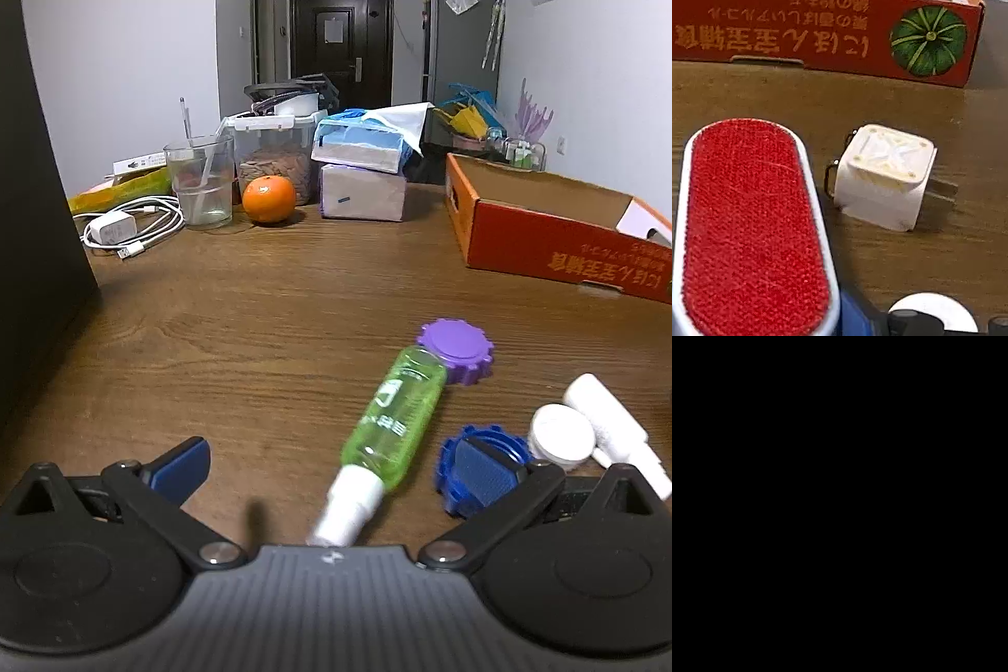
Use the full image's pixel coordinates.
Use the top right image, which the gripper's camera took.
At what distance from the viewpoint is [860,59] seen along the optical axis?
1.180ft

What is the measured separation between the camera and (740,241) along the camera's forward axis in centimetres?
13.9

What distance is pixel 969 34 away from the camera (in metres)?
0.339

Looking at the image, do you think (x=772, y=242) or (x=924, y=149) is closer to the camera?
(x=772, y=242)

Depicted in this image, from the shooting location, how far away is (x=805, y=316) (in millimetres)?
120

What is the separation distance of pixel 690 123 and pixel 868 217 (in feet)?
0.453

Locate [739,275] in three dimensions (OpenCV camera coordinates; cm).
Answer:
(-2.8, 3.1, 12.8)

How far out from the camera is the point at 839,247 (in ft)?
0.728

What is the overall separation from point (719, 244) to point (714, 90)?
219mm

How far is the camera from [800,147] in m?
0.187

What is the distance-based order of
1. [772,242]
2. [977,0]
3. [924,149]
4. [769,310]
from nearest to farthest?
[769,310] → [772,242] → [924,149] → [977,0]

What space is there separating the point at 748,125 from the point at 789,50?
18.1 centimetres

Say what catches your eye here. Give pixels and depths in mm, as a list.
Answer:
- open orange cardboard box (784, 30): 346 mm
- white plug adapter (884, 176): 217 mm

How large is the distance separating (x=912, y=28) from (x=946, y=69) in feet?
0.143

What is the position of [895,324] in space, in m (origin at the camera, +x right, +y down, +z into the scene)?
(0.014, 0.035, 0.102)

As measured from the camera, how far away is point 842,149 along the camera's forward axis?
28.7 centimetres

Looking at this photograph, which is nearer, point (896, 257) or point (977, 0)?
point (896, 257)

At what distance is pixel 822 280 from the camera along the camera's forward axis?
5.18 inches
